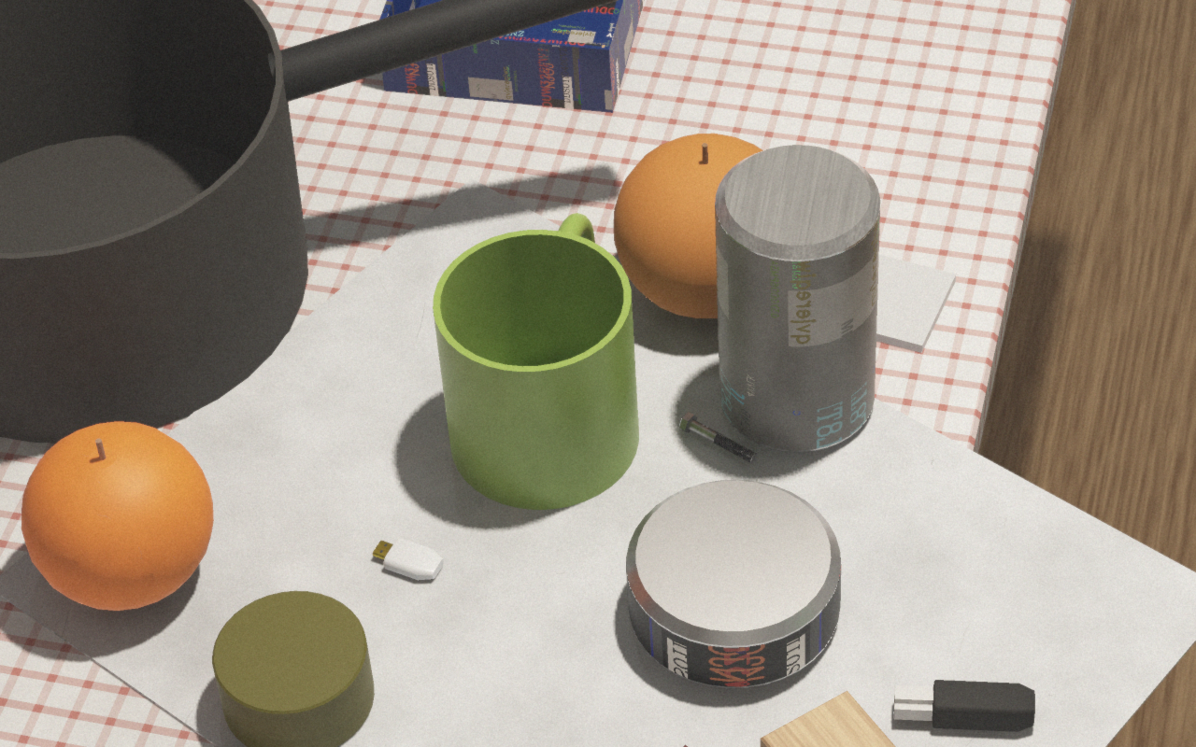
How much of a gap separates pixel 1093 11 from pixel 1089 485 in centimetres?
55.0

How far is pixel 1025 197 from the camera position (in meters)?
1.355

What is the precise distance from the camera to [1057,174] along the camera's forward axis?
8.114 ft

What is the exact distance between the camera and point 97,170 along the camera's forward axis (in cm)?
138.9

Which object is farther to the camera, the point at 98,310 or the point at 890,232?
the point at 890,232

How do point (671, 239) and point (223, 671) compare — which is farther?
point (671, 239)

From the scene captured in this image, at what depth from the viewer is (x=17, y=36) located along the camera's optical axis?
135.4cm

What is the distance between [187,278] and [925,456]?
317 millimetres

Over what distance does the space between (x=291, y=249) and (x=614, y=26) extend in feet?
0.656

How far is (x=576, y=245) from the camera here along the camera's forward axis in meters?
1.228

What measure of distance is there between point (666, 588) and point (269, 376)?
0.765 ft

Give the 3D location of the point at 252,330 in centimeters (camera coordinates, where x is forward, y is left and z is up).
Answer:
(128.5, 14.9, 1.9)

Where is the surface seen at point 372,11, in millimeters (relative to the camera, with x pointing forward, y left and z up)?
(1466, 111, 178)

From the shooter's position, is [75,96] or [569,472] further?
[75,96]

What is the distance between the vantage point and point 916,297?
1308mm

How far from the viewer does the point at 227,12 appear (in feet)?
4.315

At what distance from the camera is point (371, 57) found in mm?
1265
